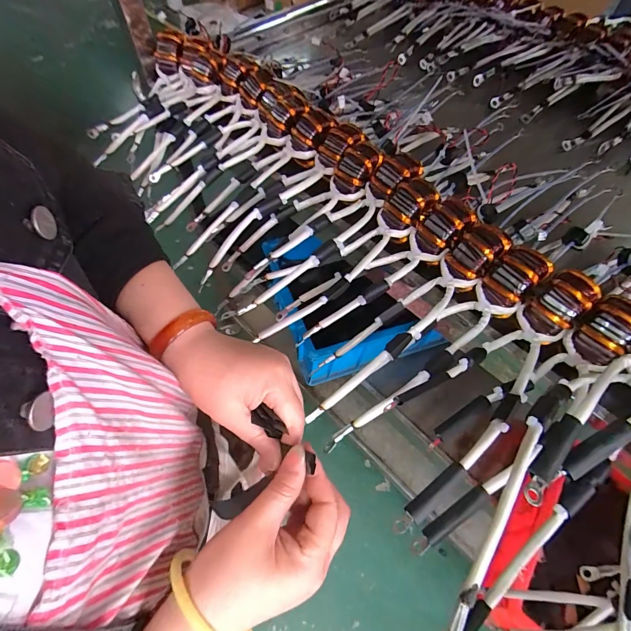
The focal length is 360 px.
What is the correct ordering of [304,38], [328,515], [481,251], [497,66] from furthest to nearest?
1. [304,38]
2. [497,66]
3. [481,251]
4. [328,515]

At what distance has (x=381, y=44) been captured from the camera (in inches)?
34.06

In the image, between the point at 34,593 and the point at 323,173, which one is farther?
the point at 323,173

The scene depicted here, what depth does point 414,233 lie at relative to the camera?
44.6 centimetres

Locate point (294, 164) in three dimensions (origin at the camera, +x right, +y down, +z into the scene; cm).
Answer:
(-3.1, -22.8, 54.2)

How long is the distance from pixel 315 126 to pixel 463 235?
0.264 meters

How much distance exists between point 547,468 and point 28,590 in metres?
0.269

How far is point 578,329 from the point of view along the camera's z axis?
0.362 metres

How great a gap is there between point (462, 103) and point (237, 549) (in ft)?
2.985

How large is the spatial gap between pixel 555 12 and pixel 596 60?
0.576 ft

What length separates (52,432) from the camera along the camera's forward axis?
15.8 centimetres

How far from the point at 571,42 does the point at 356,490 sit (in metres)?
1.288

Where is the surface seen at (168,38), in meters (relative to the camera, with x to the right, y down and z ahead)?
(-0.259, -0.488, 0.632)

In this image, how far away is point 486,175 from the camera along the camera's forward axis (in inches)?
21.81

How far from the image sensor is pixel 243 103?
58.8cm

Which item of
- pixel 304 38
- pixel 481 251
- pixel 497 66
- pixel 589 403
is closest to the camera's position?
pixel 589 403

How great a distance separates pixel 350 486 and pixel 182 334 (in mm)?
1094

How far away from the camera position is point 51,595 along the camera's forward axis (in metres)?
0.138

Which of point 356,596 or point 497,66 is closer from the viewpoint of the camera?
point 497,66

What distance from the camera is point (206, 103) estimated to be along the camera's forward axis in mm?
605

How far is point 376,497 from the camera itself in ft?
3.824

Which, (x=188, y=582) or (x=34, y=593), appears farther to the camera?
(x=188, y=582)

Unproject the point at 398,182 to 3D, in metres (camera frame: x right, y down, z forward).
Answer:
(0.105, -0.170, 0.456)
